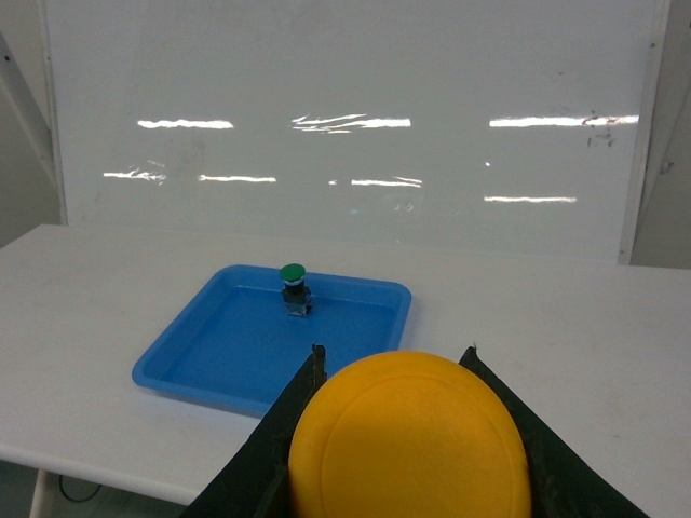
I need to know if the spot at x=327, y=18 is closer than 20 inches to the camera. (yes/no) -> No.
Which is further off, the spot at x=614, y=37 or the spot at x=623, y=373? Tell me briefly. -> The spot at x=614, y=37 is the farther one.
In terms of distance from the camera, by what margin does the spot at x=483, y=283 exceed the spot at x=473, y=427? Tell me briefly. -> Something like 24.4 inches.
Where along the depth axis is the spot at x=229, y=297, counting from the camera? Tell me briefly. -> The depth is 27.9 inches.
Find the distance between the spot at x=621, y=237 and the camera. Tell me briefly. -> The spot at x=621, y=237 sits about 28.0 inches away.
